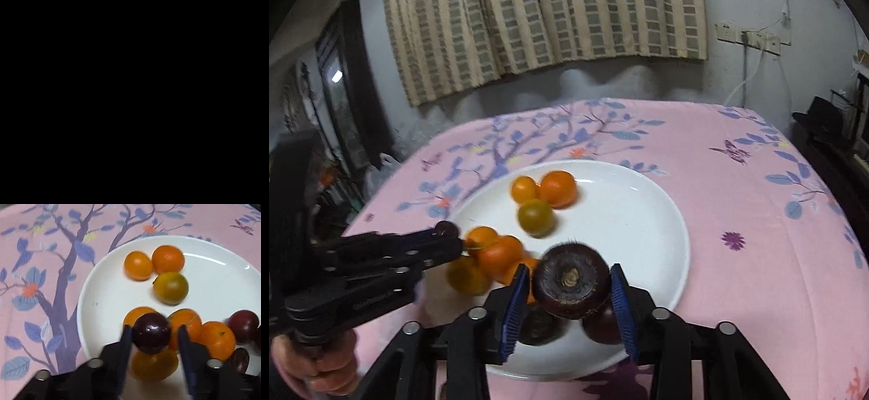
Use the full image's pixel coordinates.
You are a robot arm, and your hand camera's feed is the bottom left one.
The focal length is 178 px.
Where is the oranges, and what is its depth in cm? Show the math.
Position in the image: (167, 259)
Endpoints: (151, 260), (184, 257)
Span in pixels = √((184 - 151)² + (260 - 257)²) = 33 px
True span ≈ 4.3 cm
Depth = focal length × true span / span in pixels = 178 × 4.3 / 33 = 23.2 cm
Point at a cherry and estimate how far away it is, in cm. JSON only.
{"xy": [152, 333], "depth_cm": 10.9}
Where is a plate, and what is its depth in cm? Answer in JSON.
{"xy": [99, 281], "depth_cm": 20.1}
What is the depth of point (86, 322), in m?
0.160
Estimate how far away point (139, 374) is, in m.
0.132
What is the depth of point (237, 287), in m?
0.245
